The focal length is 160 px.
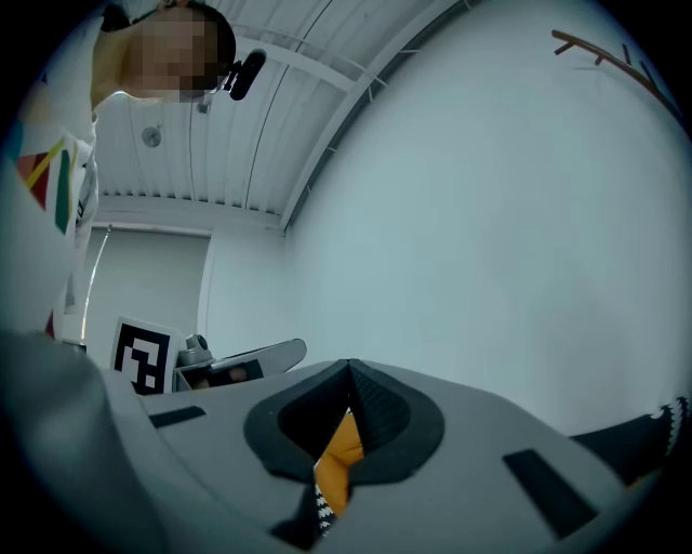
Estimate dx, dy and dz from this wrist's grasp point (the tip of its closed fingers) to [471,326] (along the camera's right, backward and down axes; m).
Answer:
(0.417, -0.343, 0.114)

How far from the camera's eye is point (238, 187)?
1.803m

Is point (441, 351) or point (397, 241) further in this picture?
point (397, 241)

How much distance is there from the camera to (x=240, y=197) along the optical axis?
1.961 meters

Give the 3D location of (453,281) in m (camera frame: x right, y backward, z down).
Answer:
(0.380, -0.526, 0.022)

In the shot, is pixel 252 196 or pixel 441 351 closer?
pixel 441 351

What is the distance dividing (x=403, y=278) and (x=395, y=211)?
35.3cm

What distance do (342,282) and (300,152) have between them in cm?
164.0

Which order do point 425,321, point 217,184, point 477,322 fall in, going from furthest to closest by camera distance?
point 217,184 > point 425,321 > point 477,322

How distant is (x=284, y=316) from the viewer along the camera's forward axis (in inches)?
79.65

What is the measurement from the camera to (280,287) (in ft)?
7.080

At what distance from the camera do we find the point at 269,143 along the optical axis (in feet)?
4.584

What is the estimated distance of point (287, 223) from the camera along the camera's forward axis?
2479mm

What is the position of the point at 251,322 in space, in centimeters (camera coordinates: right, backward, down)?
(-117.2, -177.5, 57.6)

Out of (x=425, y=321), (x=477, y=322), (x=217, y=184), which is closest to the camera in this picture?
(x=477, y=322)

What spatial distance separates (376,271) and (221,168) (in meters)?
2.180

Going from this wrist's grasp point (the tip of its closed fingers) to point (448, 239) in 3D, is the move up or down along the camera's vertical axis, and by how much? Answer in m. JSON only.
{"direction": "up", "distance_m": 0.189}

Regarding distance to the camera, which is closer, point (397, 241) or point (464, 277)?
point (464, 277)

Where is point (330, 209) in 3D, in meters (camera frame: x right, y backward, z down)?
(-0.160, -1.426, -0.606)

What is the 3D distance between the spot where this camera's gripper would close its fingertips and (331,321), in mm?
1138

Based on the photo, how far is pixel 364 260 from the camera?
97.0 cm

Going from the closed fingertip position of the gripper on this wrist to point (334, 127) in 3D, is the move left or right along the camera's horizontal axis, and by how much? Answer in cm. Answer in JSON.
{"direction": "left", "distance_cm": 11.8}

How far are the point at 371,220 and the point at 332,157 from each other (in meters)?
1.161

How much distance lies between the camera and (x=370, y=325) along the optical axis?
867 mm

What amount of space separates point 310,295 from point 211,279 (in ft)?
4.434

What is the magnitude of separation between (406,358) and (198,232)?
275.8 centimetres

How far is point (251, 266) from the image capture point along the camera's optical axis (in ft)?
6.683
